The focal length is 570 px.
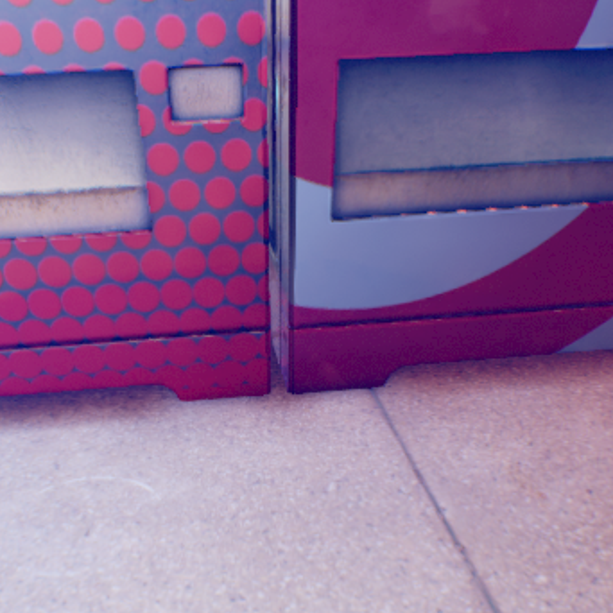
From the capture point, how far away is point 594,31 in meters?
1.05

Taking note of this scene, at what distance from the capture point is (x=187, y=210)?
1.02 meters

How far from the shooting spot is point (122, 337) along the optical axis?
3.59 ft

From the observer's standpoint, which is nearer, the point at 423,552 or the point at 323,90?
the point at 423,552

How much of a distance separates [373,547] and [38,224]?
30.8 inches

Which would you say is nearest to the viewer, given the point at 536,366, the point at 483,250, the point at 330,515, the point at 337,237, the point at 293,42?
the point at 330,515

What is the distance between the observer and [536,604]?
77cm

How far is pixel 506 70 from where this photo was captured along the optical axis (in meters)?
1.13

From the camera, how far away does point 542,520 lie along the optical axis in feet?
2.98

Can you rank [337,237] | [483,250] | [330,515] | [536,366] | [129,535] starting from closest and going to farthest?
[129,535], [330,515], [337,237], [483,250], [536,366]

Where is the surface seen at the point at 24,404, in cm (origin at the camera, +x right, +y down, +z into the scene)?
(-61, 21, 115)

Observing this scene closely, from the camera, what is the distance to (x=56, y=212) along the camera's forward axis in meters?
0.99

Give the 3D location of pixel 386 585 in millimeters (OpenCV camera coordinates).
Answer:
(109, 391, 780)

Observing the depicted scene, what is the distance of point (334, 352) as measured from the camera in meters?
1.20

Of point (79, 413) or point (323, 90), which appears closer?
point (323, 90)

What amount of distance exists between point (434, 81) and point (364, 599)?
88 centimetres

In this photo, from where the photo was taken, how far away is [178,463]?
3.27 ft

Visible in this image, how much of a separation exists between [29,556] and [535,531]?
768 millimetres

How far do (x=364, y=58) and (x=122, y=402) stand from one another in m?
0.79

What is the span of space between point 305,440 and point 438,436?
0.25m

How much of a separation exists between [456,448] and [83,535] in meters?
0.67

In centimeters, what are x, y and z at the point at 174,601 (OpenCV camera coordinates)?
(-18, 41, 73)

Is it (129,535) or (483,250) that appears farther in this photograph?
(483,250)
